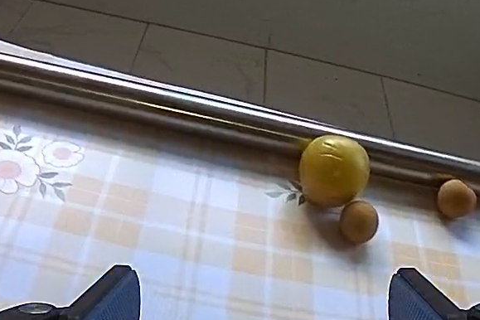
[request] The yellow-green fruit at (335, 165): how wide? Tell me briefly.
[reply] Something like 4.4 centimeters.
